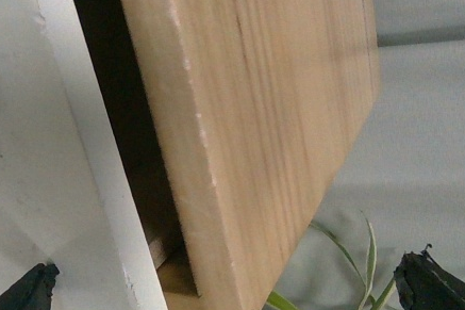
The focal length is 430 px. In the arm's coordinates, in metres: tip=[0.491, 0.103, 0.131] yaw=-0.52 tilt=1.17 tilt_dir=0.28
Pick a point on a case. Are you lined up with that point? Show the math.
Case: at (261, 72)
Spot straight below the gripper: (208, 268)
Error right in the picture ≈ 0.010 m
Error up in the picture ≈ 0.052 m
Picture right, in the arm's axes = (cos(yaw), sin(yaw)) = (cos(-0.52), sin(-0.52)) = (0.868, -0.497)
Picture up, in the arm's axes = (-sin(yaw), cos(yaw)) = (0.497, 0.868)
Move = error right * picture right + error up * picture up = 0.010 * (0.868, -0.497) + 0.052 * (0.497, 0.868) = (0.035, 0.040) m
Target = tip + move = (0.491, 0.103) + (0.035, 0.040) = (0.526, 0.143) m
Distance to move = sqrt(0.035^2 + 0.040^2) = 0.053 m
Lined up (within 0.02 m)? 0.053 >= 0.02, so no
